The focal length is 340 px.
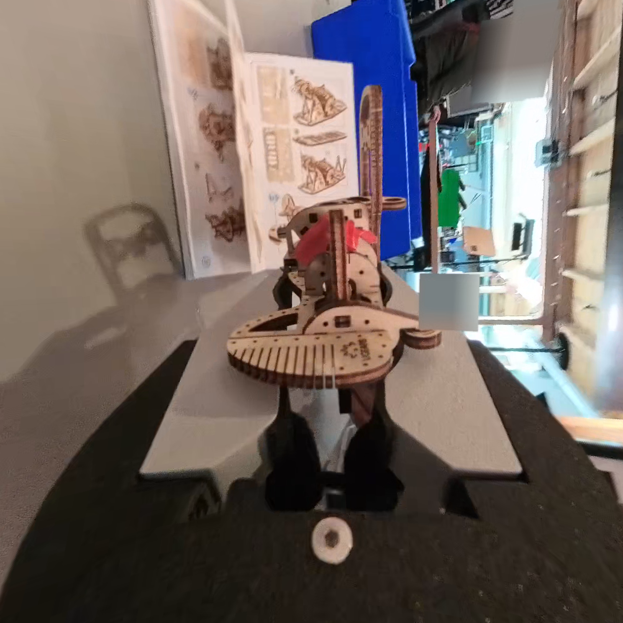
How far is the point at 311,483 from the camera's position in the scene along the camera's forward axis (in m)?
0.29

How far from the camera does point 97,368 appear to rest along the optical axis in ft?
0.51

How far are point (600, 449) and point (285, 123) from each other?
0.74 m

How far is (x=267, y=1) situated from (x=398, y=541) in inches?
15.48

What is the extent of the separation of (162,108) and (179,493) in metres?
0.20

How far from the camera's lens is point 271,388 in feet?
0.27

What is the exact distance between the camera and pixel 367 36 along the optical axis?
1.170ft

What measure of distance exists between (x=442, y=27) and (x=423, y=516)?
251.8cm

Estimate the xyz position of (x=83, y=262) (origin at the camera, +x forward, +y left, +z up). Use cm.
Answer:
(14.9, 9.4, 2.1)

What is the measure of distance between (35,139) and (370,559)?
17.1cm

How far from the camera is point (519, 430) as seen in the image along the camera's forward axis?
0.220 feet

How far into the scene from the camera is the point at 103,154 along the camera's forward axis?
0.516 ft

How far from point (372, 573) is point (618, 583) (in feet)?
0.12

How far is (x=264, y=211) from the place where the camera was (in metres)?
0.27

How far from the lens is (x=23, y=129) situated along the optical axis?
130mm

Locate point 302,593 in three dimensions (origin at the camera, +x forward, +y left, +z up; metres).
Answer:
(0.045, 0.001, -0.037)

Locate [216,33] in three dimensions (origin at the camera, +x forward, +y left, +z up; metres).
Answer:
(0.222, 0.059, 0.181)

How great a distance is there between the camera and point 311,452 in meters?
0.32
